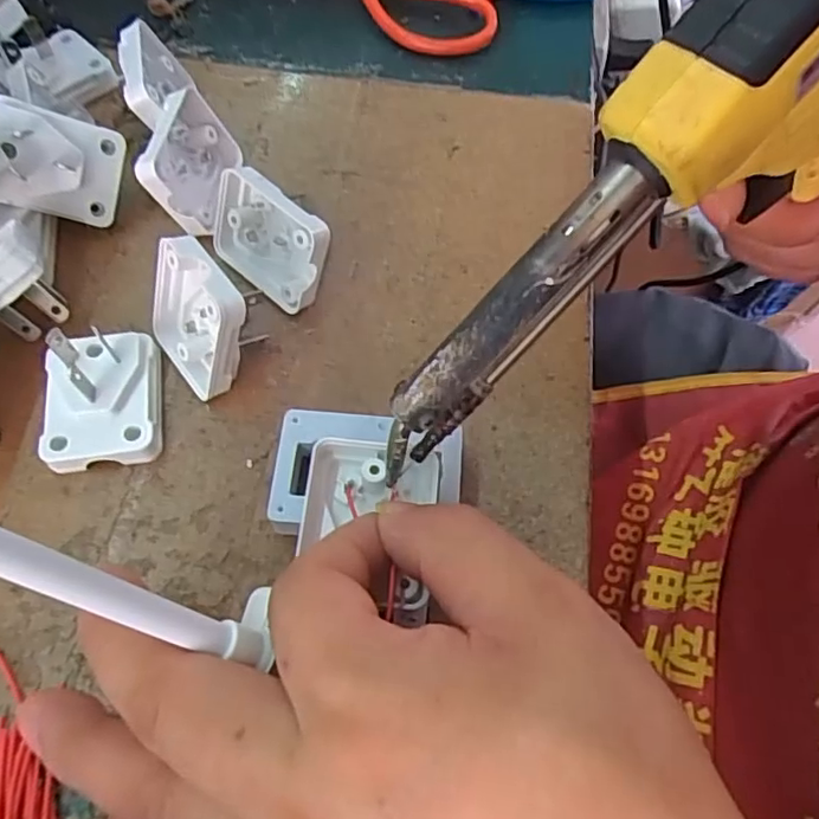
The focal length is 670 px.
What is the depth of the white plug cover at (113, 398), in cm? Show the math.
Edges: (83, 336), (83, 471)
Actual size ≈ 4.7 cm
Size in the image = 471 - 336 = 135 px
Depth = focal length × actual size / size in the image = 670 × 4.7 / 135 = 23.3 cm
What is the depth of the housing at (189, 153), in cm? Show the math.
Edges: (184, 88), (210, 235)
Actual size ≈ 6.1 cm
Size in the image = √((210 - 184)² + (235 - 88)²) = 149 px
Depth = focal length × actual size / size in the image = 670 × 6.1 / 149 = 27.4 cm
